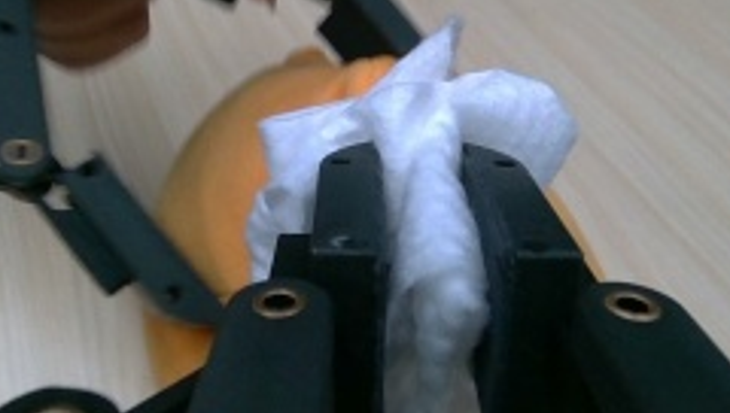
In the real scene, the spot at (579, 323) and the wipe at (421, 189) are separated by 29 mm, point to point.
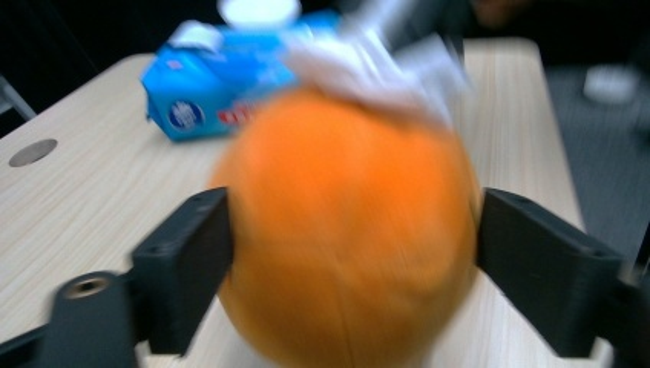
In the real scene, the ball at (345, 230) and the spot at (261, 236) are separated by 22 mm, point to point.
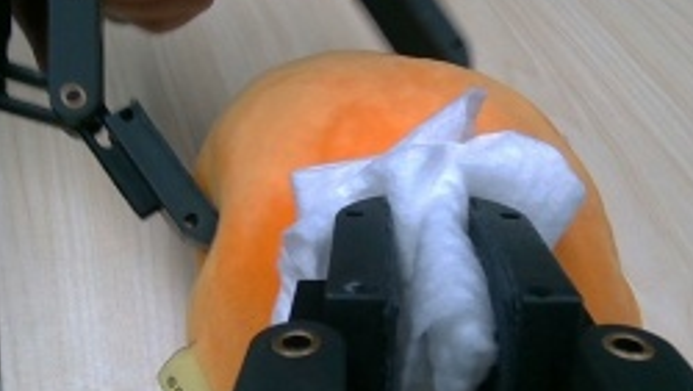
In the real scene, the spot at (691, 345) and the bunched white wet wipe at (431, 245) are separated by 179 mm, point to point.
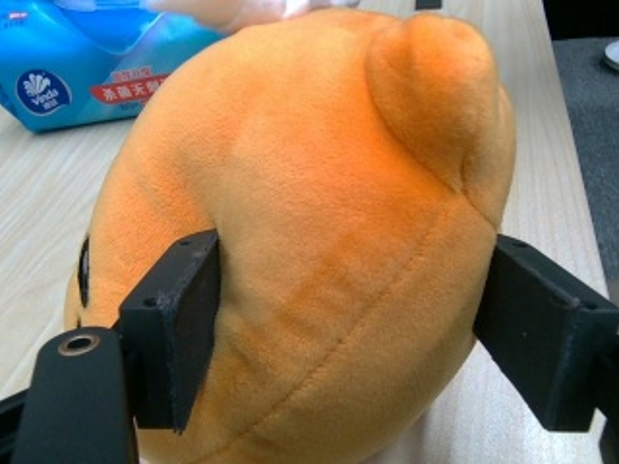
In the real scene, the spot at (467, 124) and the toy at (316, 240) are separated by 32 mm, point to point.
